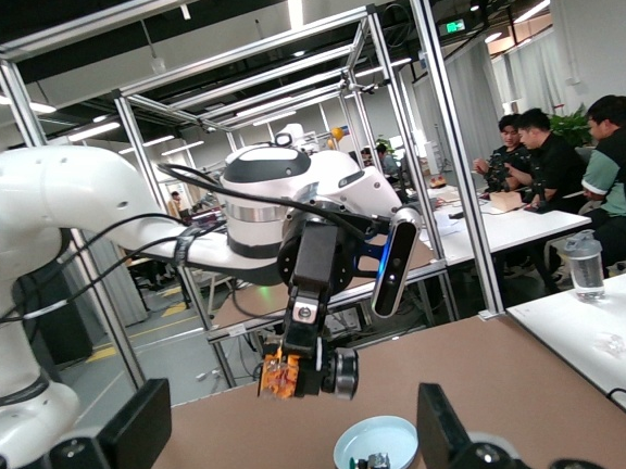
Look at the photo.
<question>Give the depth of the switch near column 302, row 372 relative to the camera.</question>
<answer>~43.1 cm</answer>
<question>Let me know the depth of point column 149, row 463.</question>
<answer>~13.3 cm</answer>
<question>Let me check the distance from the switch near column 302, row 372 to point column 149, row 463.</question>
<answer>~30.9 cm</answer>
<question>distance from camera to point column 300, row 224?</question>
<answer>~46.2 cm</answer>
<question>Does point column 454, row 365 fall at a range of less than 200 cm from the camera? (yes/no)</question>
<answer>yes</answer>
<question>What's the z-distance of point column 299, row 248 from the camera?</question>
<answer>~44.5 cm</answer>
